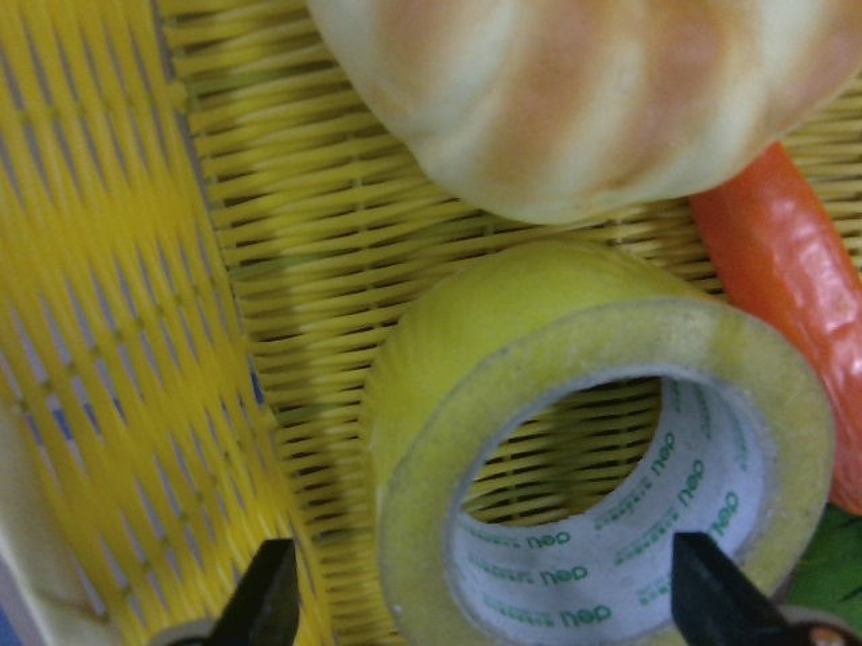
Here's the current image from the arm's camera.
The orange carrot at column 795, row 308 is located 0.100 meters from the end effector's fingertips.
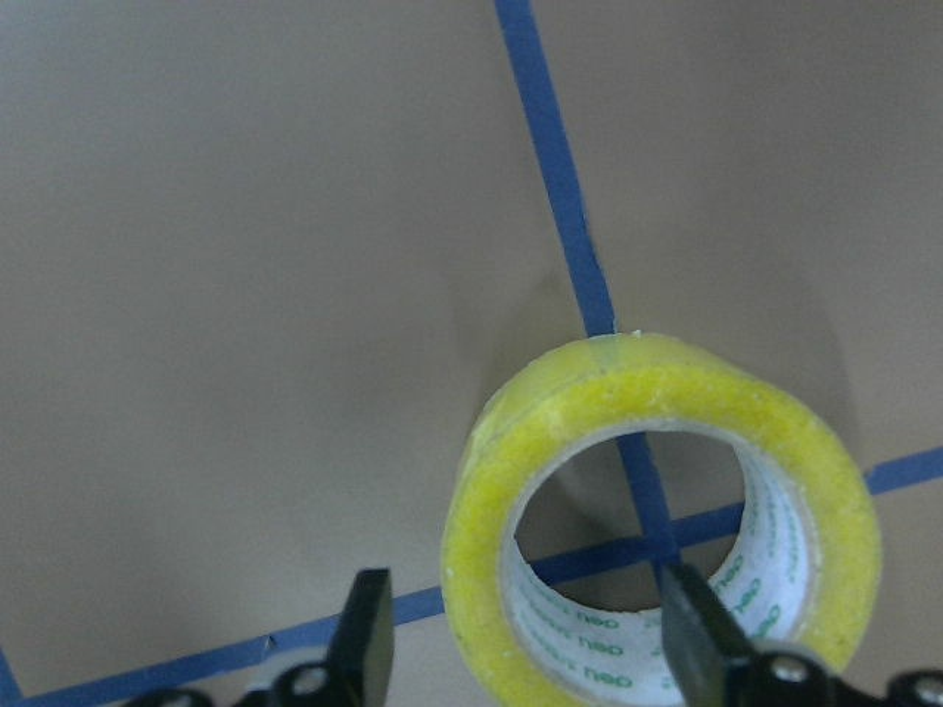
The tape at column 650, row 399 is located 0.057 meters from the end effector's fingertips.
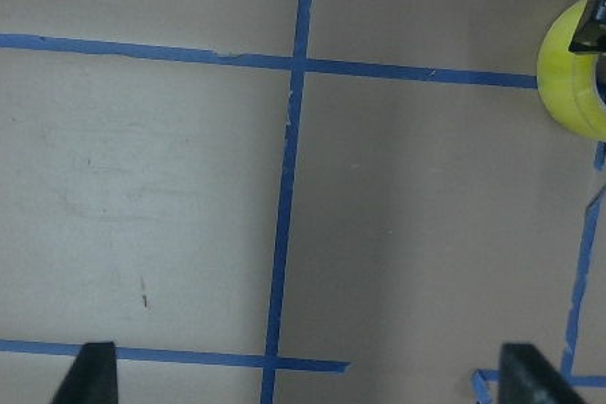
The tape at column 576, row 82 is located 0.348 meters from the end effector's fingertips.
